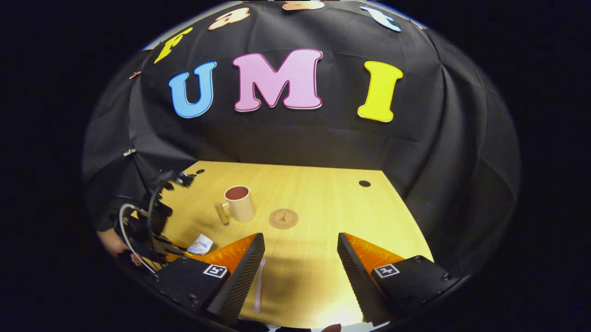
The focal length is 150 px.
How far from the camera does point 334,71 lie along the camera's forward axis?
43.3cm

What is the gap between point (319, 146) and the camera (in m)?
0.653

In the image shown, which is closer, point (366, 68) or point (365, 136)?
point (366, 68)

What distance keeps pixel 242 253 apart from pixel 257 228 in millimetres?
326

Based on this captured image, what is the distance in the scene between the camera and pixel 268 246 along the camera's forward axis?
335 mm

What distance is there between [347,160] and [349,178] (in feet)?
0.353

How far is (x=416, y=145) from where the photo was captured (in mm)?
571

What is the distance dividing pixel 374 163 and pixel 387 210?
0.325m

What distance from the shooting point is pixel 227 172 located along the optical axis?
70.2 centimetres

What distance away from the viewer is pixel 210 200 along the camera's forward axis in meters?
0.493

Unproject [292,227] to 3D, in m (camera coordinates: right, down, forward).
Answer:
(-0.012, 0.189, 0.400)

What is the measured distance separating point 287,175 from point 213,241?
0.445 meters

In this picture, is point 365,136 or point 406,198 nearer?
point 365,136

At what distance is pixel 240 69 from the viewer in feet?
1.409

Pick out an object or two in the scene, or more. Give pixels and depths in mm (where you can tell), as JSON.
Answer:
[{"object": "yellow wooden worktop", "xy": [318, 194], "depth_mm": 544}, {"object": "slim pink toothbrush", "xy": [259, 281]}]

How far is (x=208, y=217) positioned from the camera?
414 millimetres

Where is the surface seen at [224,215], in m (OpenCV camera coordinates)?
(-0.210, 0.149, 0.373)

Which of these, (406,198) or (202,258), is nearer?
(202,258)
